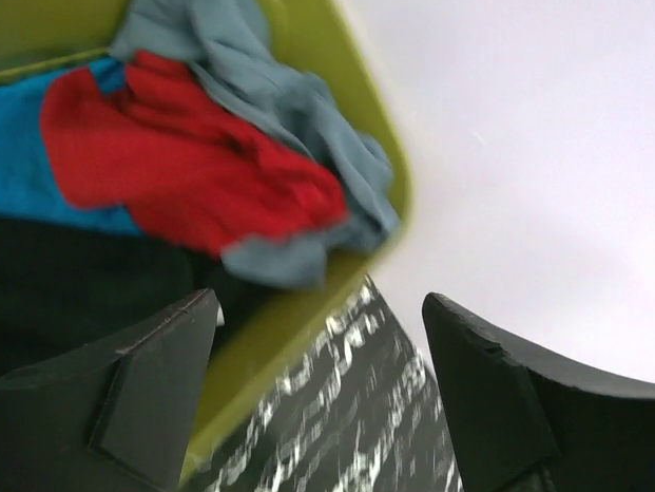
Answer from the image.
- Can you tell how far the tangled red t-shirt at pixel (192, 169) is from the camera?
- Close to 28.5 centimetres.
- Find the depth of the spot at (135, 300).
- Roughly 29.2 centimetres from the viewpoint.
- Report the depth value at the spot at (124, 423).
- 8.2 centimetres, roughly.
